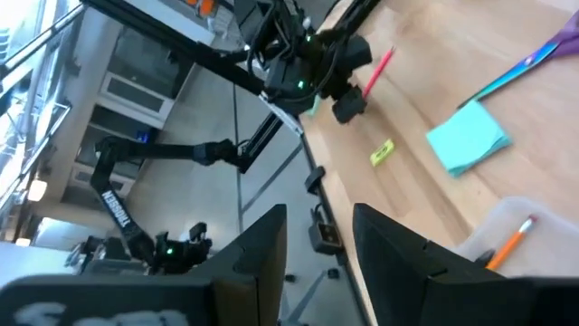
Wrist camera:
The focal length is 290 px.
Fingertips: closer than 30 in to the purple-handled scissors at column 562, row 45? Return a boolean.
True
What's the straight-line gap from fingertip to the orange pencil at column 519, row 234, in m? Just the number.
0.298
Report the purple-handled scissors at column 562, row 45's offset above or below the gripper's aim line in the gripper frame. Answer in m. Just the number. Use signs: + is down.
-0.067
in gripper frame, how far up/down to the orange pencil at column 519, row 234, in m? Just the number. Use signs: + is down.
0.116
